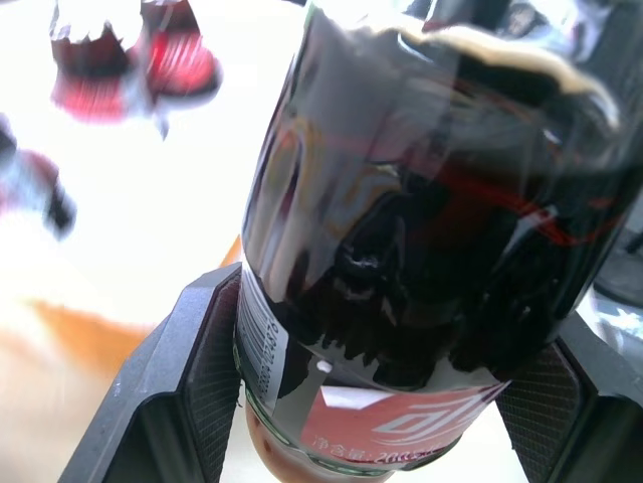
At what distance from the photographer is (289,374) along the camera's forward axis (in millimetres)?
62

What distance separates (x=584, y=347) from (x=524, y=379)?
0.012 meters

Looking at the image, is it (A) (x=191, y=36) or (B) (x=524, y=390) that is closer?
(B) (x=524, y=390)

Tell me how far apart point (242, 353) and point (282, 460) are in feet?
0.081

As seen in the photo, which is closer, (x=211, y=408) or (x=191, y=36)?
(x=211, y=408)

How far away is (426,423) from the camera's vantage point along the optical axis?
63mm

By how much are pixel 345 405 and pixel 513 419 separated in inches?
1.47

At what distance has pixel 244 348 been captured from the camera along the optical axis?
70mm

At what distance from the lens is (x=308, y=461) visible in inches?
2.86

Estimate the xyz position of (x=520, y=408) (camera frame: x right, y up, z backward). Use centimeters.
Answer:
(3.7, -3.1, -7.3)

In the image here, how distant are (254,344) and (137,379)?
19 mm

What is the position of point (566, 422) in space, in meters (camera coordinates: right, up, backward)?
(0.038, -0.028, -0.061)

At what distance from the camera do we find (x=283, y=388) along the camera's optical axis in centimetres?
6.4

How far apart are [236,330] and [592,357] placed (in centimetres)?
6.0

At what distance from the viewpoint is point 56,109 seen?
213 millimetres

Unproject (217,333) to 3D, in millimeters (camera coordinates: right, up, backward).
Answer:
(-19, -16, -71)

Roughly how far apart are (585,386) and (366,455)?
3.7 centimetres

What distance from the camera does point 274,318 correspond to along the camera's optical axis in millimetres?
60

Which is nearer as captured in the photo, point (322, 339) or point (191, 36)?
point (322, 339)

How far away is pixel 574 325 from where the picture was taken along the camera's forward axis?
69mm

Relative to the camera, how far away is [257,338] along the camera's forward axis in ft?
0.213
